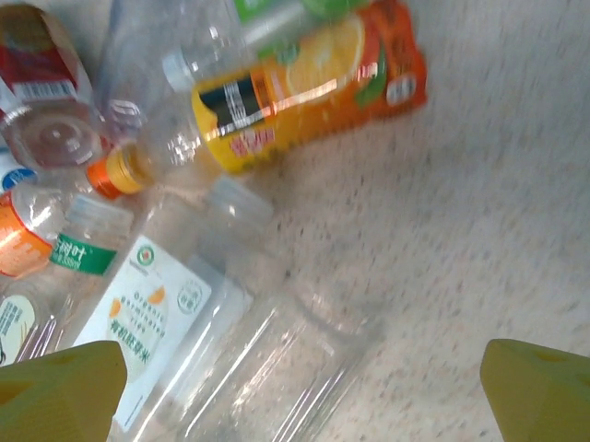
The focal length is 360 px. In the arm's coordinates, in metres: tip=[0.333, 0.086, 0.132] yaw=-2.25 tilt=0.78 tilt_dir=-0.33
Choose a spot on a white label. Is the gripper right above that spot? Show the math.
White label: pixel (154, 298)
Spot straight below the gripper: (370, 338)
Error right in the picture: about -0.107 m
Error up in the picture: about 0.023 m
Picture right, in the arm's axes = (cos(yaw), sin(yaw)) = (cos(-2.25), sin(-2.25)) = (-0.628, -0.778)
Picture up, in the arm's axes = (-sin(yaw), cos(yaw)) = (0.778, -0.628)
Move = error right * picture right + error up * picture up = -0.107 * (-0.628, -0.778) + 0.023 * (0.778, -0.628) = (0.085, 0.069) m
Target = tip + move = (0.333, 0.086) + (0.085, 0.069) = (0.418, 0.155) m
Length of the move = sqrt(0.085^2 + 0.069^2) = 0.109 m
Lined up (within 0.02 m)? 0.109 >= 0.02, so no
